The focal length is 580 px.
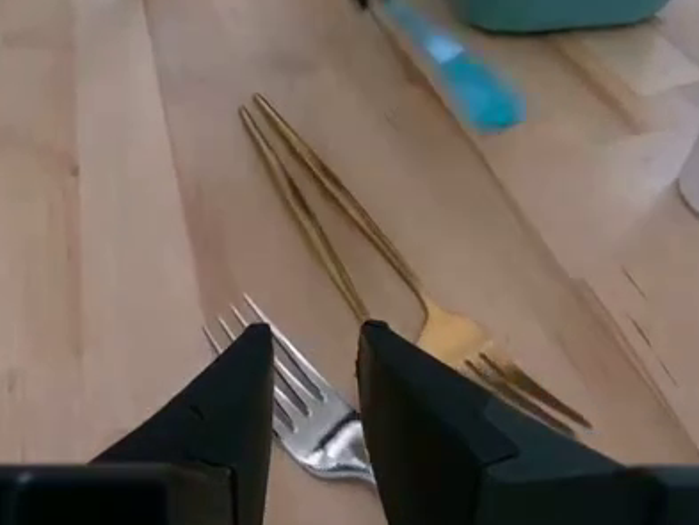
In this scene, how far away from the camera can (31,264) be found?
0.741 ft

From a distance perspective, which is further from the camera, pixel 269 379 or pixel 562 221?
pixel 562 221

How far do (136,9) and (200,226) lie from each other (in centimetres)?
19.9

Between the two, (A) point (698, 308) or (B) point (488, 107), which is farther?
(B) point (488, 107)

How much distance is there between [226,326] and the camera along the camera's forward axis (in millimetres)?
212

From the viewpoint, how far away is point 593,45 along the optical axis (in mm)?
331

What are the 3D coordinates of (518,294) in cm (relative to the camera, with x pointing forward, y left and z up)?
(22.7, -6.2, -1.2)

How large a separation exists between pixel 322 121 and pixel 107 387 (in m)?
0.163

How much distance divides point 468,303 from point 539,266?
3.5 cm

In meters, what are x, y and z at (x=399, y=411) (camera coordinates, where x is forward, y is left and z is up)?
(0.085, -0.007, -0.021)

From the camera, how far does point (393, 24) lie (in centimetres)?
34.3

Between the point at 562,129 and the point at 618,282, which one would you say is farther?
the point at 562,129

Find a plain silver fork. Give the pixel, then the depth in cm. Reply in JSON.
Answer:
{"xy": [297, 420], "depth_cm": 18.9}

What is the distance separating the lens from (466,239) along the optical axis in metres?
0.243

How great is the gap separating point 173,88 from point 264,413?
265mm

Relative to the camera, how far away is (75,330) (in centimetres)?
20.8

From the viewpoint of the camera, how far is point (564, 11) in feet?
1.048

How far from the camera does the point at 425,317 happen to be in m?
0.219
